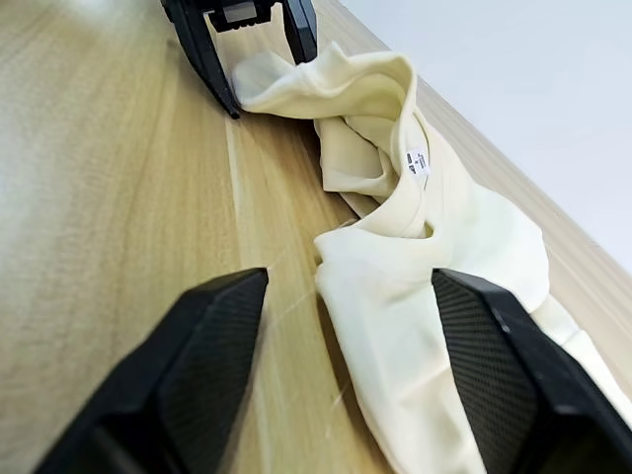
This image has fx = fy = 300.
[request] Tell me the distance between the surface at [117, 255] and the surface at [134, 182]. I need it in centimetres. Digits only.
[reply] 3.8
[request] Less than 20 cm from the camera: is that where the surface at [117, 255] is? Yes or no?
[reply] Yes.
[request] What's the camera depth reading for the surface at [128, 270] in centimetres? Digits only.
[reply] 10.0
